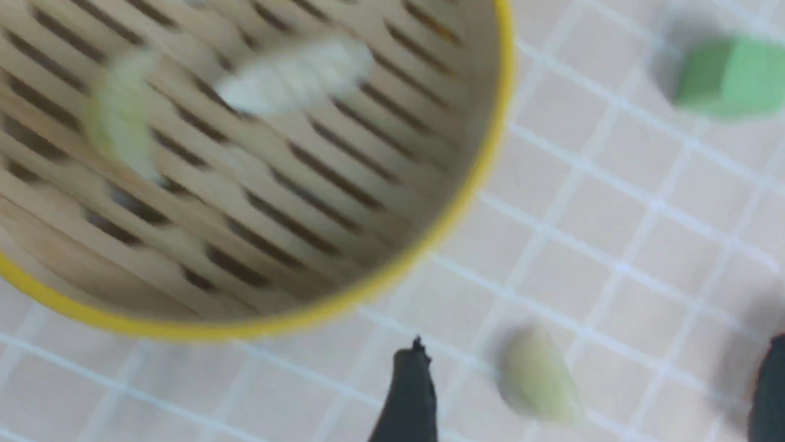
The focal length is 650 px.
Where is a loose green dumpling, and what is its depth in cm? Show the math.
Pixel: (536, 375)
Edge pixels: (515, 336), (551, 420)
Apparent size = sqrt((551 - 515)^2 + (420 - 336)^2) = 91 px
Physical size: about 4.6 cm
Depth = focal length * physical size / apparent size = 650 * 4.6 / 91 = 32.9 cm
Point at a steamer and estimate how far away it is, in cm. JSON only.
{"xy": [209, 329], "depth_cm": 24.4}
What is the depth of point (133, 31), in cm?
26.8
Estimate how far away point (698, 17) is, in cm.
33.9
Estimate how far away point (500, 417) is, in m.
0.326
